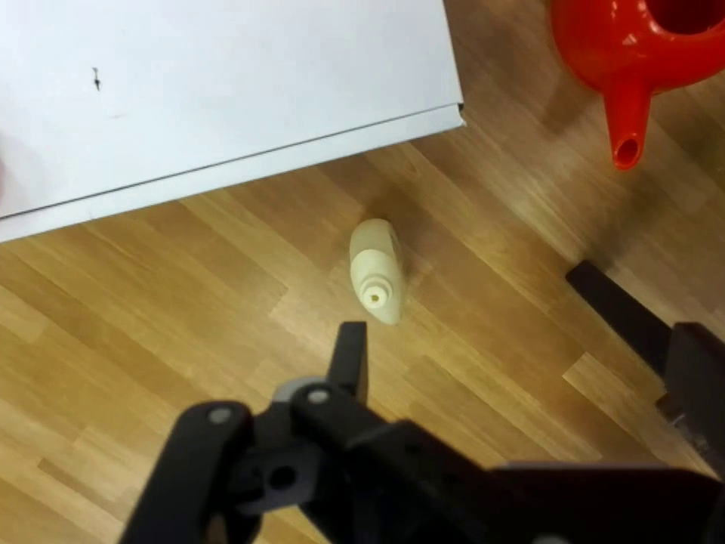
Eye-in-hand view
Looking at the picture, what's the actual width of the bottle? That'd be about 0.030 m.
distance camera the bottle I'd say 0.305 m.
